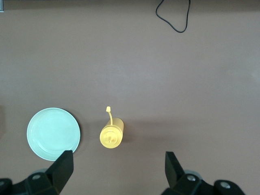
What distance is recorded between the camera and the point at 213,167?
0.600 meters

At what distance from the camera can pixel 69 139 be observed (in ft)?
1.948

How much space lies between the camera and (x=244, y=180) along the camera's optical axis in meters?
0.601

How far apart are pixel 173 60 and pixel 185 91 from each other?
128 mm

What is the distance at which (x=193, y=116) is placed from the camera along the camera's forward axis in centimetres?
59.5

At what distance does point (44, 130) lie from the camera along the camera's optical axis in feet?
1.942

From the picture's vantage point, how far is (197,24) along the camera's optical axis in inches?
23.17

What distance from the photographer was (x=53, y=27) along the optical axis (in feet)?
1.941

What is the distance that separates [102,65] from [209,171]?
57.8 cm

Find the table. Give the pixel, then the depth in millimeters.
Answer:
(118, 166), 602 millimeters

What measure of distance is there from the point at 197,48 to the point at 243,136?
0.380 metres

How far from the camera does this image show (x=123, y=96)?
0.596 meters

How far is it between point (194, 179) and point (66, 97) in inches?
22.63

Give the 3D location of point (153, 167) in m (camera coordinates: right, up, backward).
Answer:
(0.086, -0.266, -0.601)

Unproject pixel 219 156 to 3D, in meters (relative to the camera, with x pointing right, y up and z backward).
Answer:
(0.342, -0.226, -0.599)
